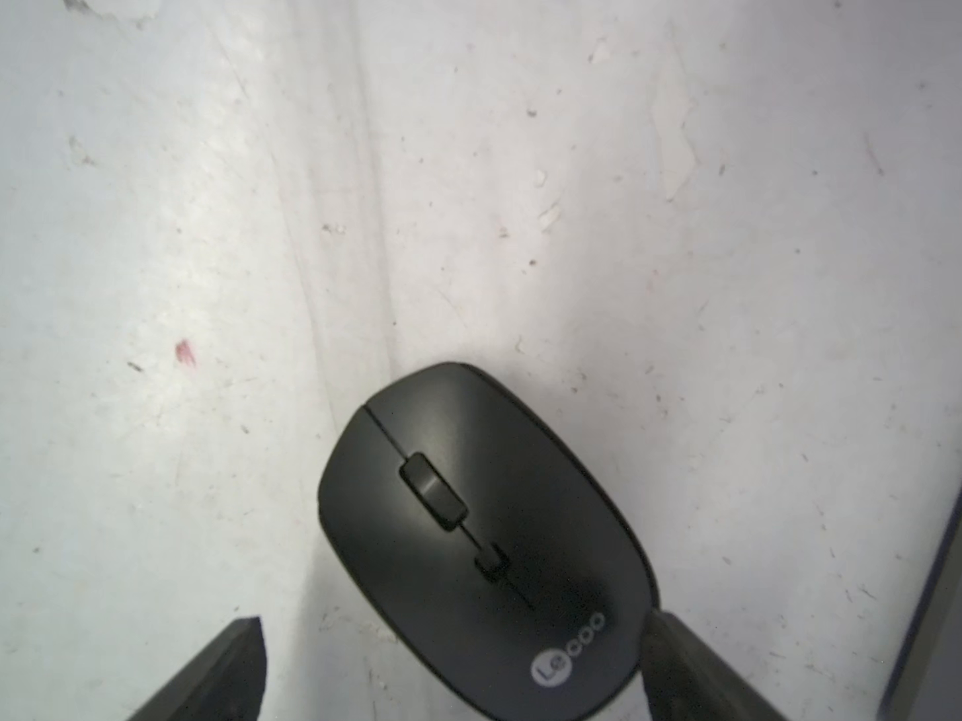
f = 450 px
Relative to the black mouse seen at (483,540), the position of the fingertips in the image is lower.
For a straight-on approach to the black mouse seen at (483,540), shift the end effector 0.8 cm right and 1.2 cm up.
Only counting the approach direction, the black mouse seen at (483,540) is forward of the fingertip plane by 1.5 cm.
